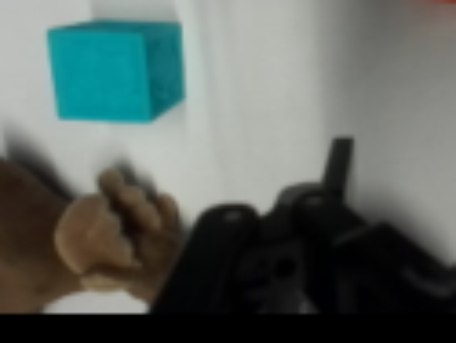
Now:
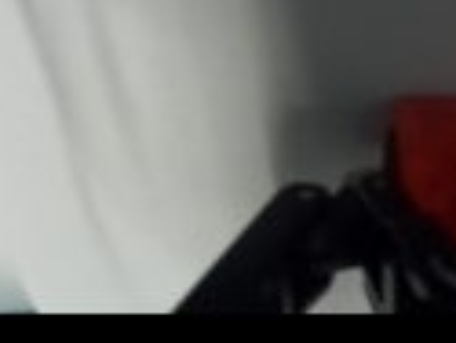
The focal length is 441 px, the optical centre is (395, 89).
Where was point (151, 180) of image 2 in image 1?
out of view
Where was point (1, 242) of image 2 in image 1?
out of view
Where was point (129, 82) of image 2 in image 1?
out of view
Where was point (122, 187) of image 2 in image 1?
out of view
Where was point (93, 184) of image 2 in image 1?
out of view
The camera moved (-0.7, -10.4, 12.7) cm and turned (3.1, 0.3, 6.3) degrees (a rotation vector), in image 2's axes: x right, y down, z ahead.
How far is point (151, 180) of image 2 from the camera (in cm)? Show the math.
Match in image 1: out of view, so can't triangulate
Estimated depth ≈ 17.2 cm
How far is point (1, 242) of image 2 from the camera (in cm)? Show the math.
Match in image 1: out of view, so can't triangulate
Estimated depth ≈ 17.5 cm
